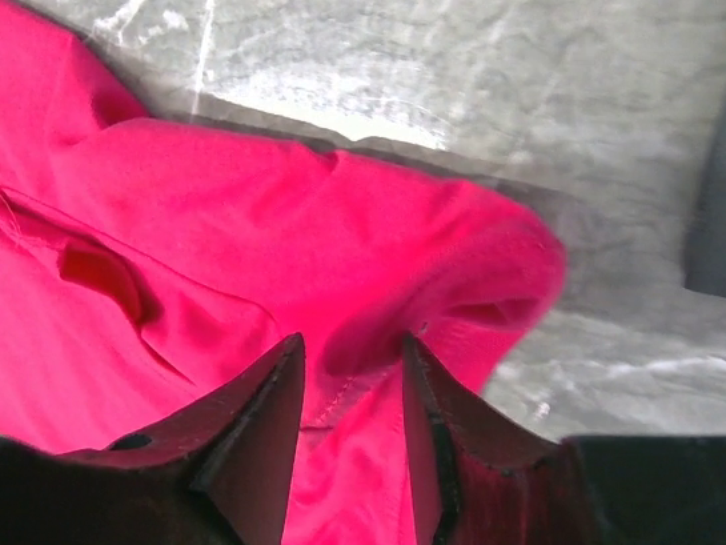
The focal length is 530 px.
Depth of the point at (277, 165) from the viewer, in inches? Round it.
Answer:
6 inches
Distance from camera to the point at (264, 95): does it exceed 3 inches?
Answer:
Yes
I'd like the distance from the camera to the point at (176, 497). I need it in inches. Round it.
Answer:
2 inches
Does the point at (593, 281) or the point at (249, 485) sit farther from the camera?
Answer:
The point at (593, 281)
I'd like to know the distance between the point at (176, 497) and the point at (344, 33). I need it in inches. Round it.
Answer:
5 inches
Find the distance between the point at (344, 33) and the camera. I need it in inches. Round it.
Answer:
6 inches
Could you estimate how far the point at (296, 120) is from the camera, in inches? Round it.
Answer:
6 inches
